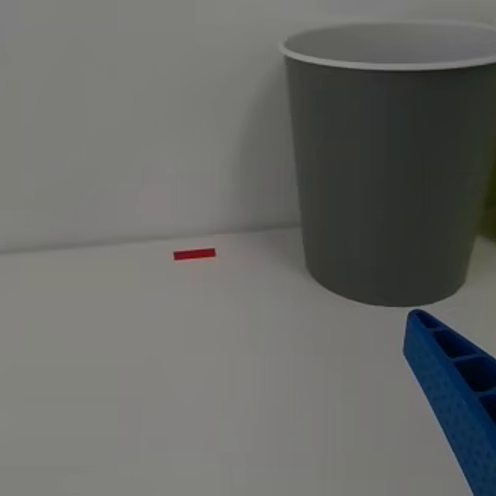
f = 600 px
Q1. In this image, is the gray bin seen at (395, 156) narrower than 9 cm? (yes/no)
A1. no

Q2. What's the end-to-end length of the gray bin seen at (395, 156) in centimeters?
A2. approximately 28.3 cm

